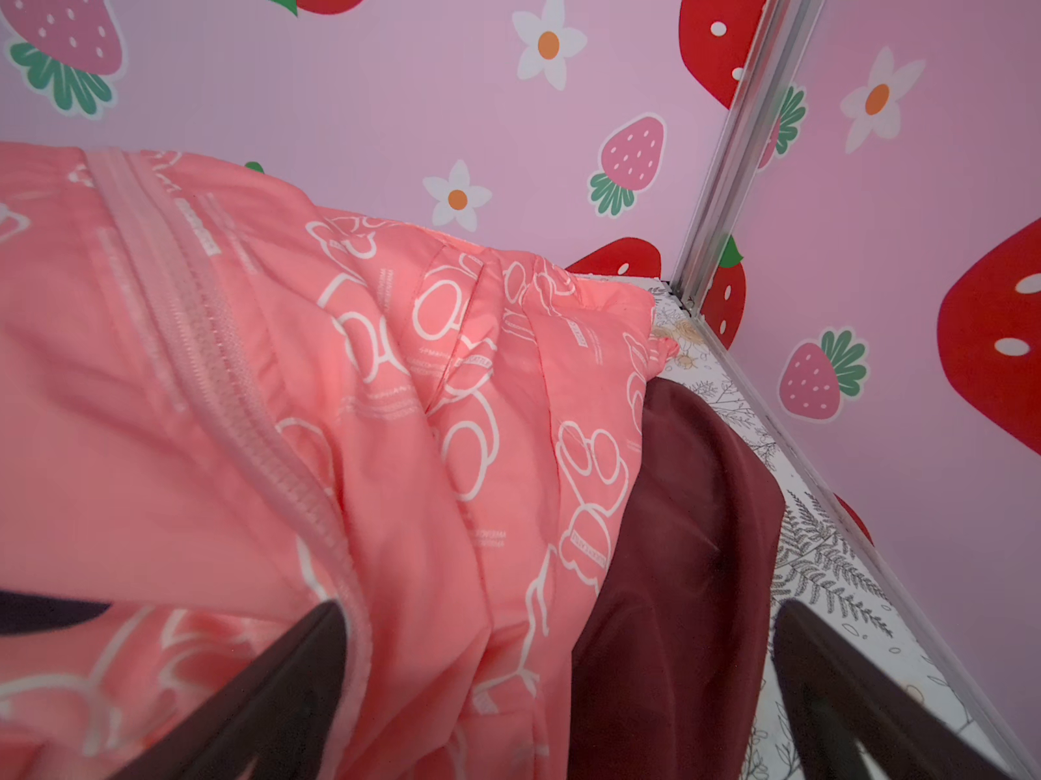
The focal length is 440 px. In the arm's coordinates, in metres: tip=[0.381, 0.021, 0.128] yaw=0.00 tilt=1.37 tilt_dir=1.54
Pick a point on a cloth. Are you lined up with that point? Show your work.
Cloth: at (669, 656)
Going straight down, the gripper lands at: (525, 718)
Gap right in the picture ≈ 0.067 m
Gap up in the picture ≈ 0.036 m
Picture right, in the arm's axes = (cos(yaw), sin(yaw)) = (cos(0.00), sin(0.00)) = (1.000, 0.000)
Picture up, in the arm's axes = (-sin(yaw), cos(yaw)) = (0.000, 1.000)
Move = gap right × picture right + gap up × picture up = 0.067 × (1.000, 0.000) + 0.036 × (0.000, 1.000) = (0.067, 0.036) m
New position = tip + move = (0.381, 0.021) + (0.067, 0.036) = (0.448, 0.057) m
Length of the move = √(0.067² + 0.036²) = 0.076 m
Lined up (within 0.02 m)? 0.076 ≥ 0.02, so no
